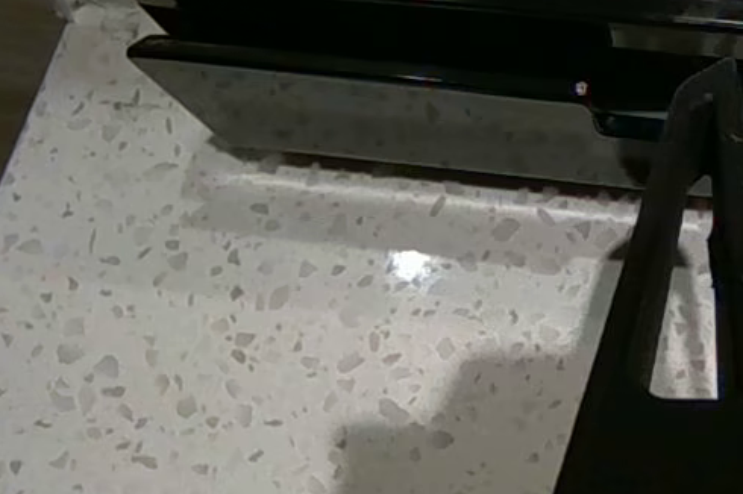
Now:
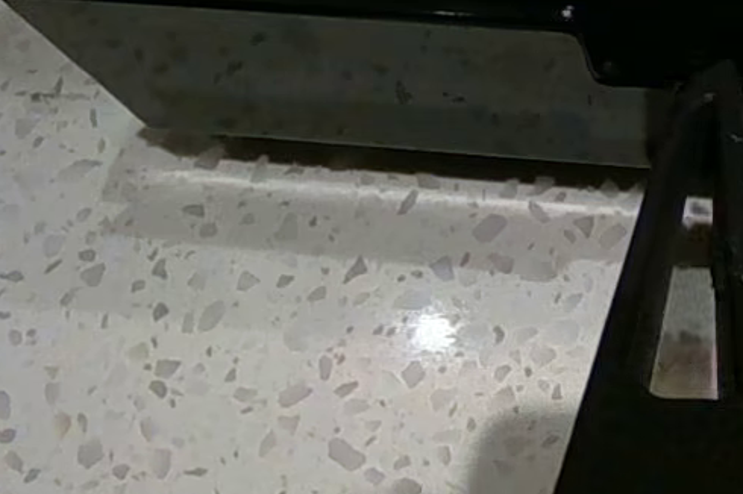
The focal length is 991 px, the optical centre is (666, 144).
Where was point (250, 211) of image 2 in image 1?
[307, 210]
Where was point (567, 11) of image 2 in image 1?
[581, 87]
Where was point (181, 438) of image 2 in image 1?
[259, 396]
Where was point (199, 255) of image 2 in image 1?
[265, 246]
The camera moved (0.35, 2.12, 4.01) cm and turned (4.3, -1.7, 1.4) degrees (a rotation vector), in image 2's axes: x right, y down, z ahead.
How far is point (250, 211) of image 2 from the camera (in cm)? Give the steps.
Same point in image 1: (307, 210)
Lens distortion: small
With the camera's turn undone = (307, 210) rotated by (-4.3, 1.7, -1.4) degrees = (340, 293)
Shift in x = 340 - 250 = 90 px
Pixels from centre = 340 - 666 = -326 px
Depth = (focal length × move right - pixels from centre × move ahead) / shift = (991 × 0.35 - (-326) × 4.01) / 90 = (346.85 - (-1307.26)) / 90 = 1654.11 / 90 = 18.4 cm
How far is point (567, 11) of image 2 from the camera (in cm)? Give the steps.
Same point in image 1: (581, 87)
Lens distortion: small
With the camera's turn undone = (581, 87) rotated by (-4.3, 1.7, -1.4) degrees = (610, 163)
Shift in y = 163 - 11 = 152 px
Pixels from centre = 163 - 144 = 19 px
Depth = (focal length × move down - pixels from centre × move ahead) / shift = (991 × 2.12 - 19 × 4.01) / 152 = (2100.92 - 76.19) / 152 = 2024.73 / 152 = 13.3 cm
